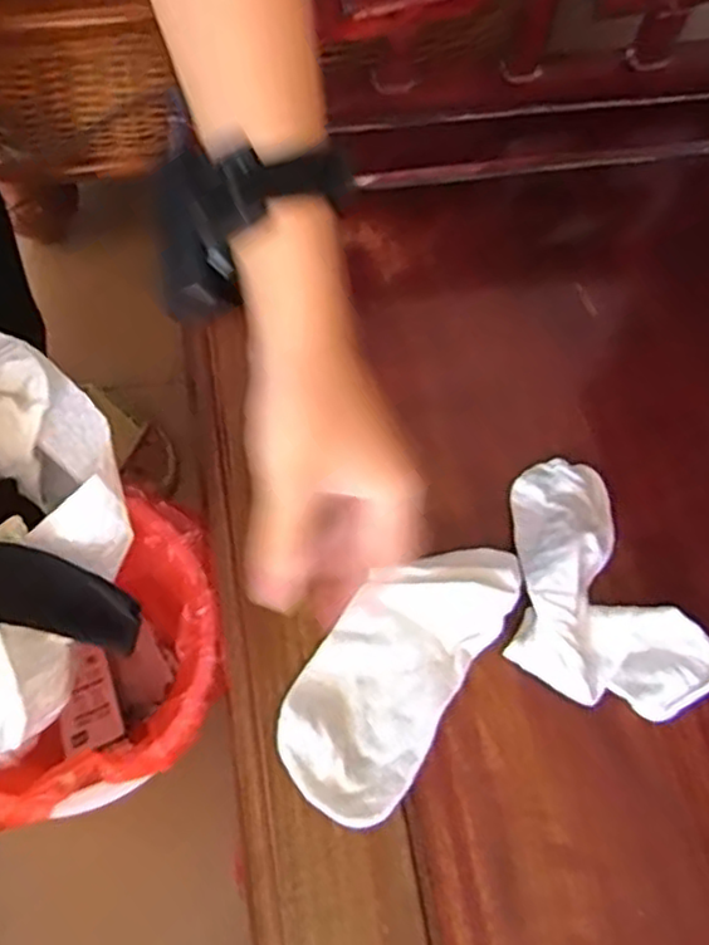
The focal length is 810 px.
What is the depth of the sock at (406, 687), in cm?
44.8
